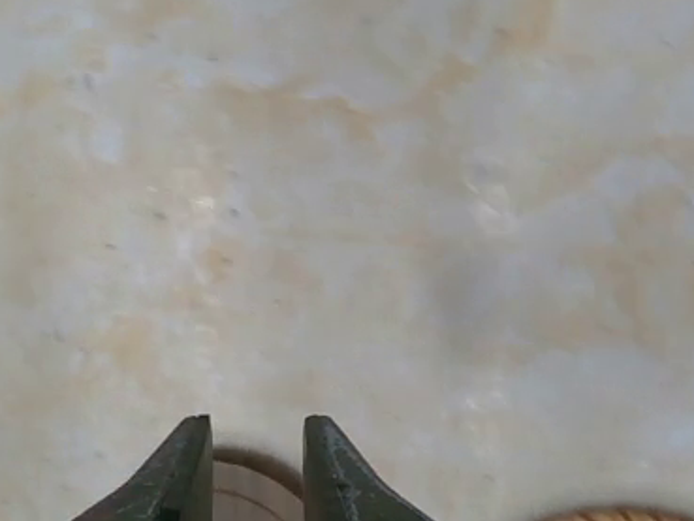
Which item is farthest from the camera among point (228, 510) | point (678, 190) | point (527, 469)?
point (228, 510)

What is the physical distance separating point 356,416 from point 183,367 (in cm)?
6.1

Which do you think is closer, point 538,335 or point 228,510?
point 538,335

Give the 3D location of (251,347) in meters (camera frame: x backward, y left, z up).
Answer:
(-0.258, 0.031, -0.028)

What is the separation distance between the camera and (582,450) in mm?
229

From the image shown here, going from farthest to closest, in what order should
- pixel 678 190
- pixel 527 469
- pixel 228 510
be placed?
1. pixel 228 510
2. pixel 527 469
3. pixel 678 190

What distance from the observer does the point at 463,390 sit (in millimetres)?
238

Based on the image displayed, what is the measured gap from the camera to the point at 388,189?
0.238m

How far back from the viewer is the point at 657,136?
0.704 ft

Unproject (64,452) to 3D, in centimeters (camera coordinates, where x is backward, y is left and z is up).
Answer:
(-28.8, 10.4, -7.1)

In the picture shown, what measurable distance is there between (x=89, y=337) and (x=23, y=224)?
0.047m

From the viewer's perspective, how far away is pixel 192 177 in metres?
0.257

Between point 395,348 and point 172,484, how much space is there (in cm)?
14.5

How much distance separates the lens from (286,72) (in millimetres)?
243

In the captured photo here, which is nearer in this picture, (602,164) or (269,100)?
(602,164)

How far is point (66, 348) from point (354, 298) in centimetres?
11.0

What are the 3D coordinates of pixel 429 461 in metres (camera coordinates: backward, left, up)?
(-0.244, -0.024, -0.061)

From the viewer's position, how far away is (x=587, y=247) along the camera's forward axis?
223 millimetres

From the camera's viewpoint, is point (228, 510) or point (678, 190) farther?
point (228, 510)

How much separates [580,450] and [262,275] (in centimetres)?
10.6

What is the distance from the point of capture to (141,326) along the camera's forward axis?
0.270 meters

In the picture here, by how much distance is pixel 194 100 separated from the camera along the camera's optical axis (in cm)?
25.4

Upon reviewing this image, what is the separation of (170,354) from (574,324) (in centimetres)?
12.9
